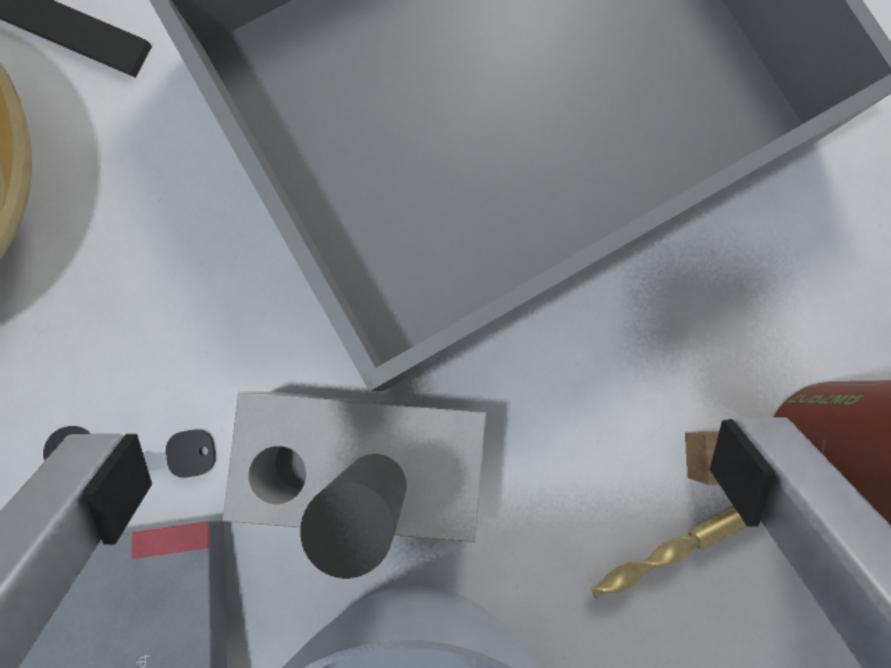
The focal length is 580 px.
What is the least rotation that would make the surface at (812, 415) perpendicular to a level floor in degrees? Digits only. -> 0
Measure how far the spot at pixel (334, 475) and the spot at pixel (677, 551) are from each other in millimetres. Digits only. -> 155
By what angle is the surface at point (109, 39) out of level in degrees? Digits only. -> 0
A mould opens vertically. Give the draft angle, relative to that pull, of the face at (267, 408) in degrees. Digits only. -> 90
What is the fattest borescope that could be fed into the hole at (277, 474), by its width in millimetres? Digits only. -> 22
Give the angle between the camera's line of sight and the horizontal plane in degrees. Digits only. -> 84
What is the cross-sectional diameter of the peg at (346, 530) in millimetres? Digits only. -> 24
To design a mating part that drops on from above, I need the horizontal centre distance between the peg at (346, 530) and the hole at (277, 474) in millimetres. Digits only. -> 37
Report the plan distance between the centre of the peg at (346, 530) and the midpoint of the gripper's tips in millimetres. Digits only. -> 34
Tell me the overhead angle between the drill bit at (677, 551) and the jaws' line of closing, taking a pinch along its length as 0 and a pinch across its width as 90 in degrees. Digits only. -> 25
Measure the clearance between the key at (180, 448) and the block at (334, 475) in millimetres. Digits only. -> 21
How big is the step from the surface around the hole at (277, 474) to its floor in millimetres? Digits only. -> 37
